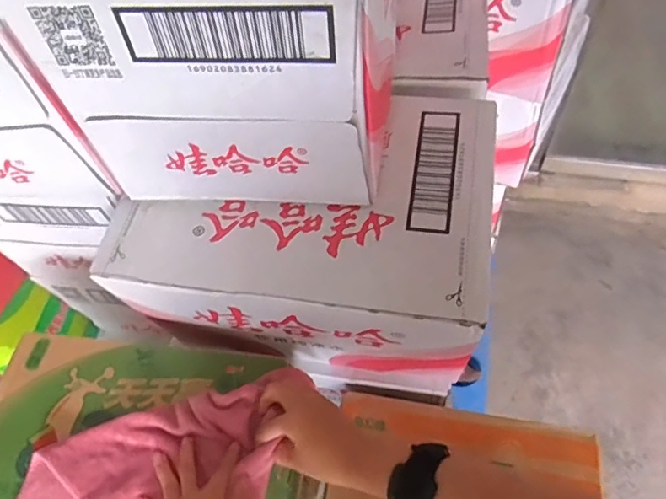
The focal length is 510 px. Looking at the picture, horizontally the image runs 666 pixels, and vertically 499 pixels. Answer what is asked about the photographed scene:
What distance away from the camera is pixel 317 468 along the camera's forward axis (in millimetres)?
437

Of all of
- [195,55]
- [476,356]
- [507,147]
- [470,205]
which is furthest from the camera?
[476,356]

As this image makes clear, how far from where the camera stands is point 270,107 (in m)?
0.389

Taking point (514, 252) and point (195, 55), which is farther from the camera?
point (514, 252)

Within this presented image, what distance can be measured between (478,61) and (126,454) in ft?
1.807

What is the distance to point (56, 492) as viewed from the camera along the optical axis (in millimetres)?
473

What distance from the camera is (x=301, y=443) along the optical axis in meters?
0.444

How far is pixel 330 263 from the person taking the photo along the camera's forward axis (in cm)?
46.9

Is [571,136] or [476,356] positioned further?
[571,136]

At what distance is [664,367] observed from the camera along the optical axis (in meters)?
1.288

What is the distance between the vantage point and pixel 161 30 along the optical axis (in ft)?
1.138

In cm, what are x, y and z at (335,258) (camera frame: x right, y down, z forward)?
(0.3, 0.8, 47.2)

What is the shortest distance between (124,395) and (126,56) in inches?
13.45

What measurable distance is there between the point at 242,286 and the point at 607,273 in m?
1.266

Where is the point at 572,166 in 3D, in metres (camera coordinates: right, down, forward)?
(0.722, -0.251, 1.525)

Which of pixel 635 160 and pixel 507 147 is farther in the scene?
pixel 635 160

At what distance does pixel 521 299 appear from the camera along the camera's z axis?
55.23 inches

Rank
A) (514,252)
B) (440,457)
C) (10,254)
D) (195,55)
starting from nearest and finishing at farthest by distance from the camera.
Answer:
(195,55) → (440,457) → (10,254) → (514,252)

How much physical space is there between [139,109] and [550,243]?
135.5cm

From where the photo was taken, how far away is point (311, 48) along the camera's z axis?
34.5 centimetres

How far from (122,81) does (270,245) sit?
189 millimetres

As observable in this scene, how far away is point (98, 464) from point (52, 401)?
3.76 inches

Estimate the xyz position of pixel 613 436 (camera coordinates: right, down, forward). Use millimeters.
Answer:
(686, 457, 1237)
